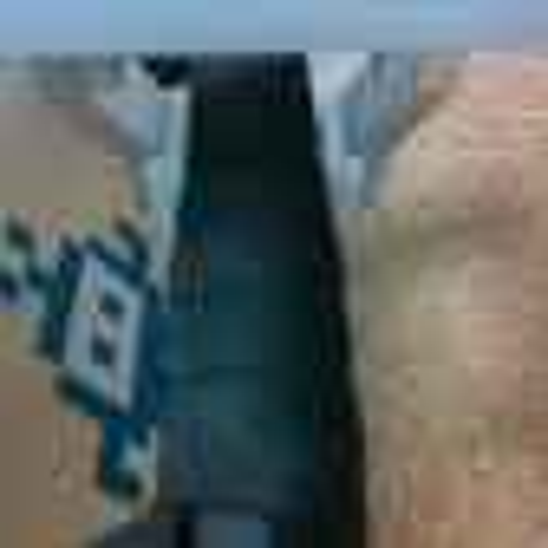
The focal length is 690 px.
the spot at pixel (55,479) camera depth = 12 inches
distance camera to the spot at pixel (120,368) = 14 inches
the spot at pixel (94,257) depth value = 15 inches
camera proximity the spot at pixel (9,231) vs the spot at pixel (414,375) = The spot at pixel (414,375)
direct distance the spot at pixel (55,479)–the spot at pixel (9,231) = 5 inches
